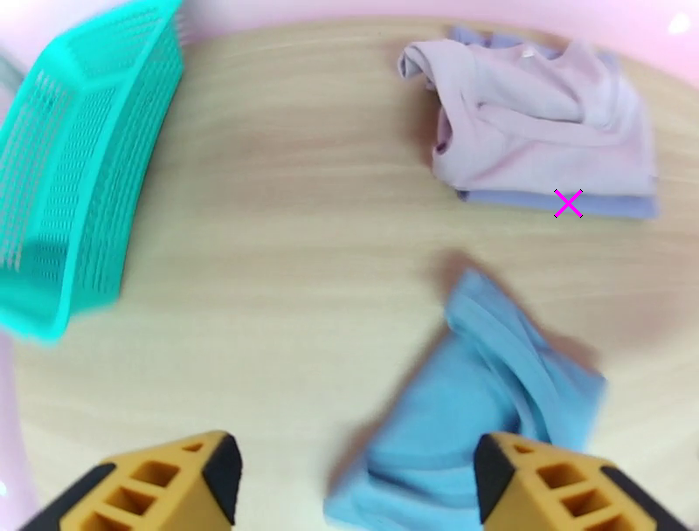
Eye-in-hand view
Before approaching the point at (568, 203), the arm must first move 7.2 inches right and 0.5 inches up.
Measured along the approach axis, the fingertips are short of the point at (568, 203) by 8.3 inches.
